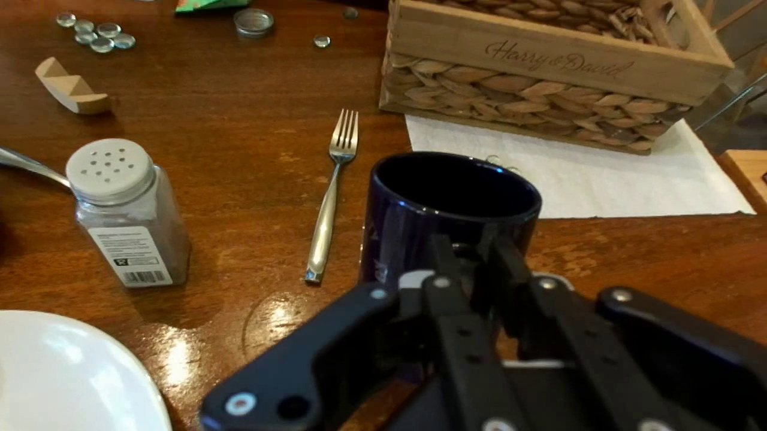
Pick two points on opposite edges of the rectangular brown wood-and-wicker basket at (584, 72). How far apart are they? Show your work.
Actual size ≈ 30.6 cm
Edges: (383, 76), (724, 76)
Size in the image = 724 - 383 = 341 px
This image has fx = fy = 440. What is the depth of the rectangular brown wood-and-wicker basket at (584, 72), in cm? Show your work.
Depth = focal length * actual size / size in the image = 440 * 30.6 / 341 = 39.5 cm
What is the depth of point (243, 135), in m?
0.410
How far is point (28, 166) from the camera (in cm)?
33.9
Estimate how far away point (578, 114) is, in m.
0.442
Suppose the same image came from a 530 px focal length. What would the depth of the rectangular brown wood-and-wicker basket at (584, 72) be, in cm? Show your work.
Depth = focal length * actual size / size in the image = 530 * 30.6 / 341 = 47.6 cm
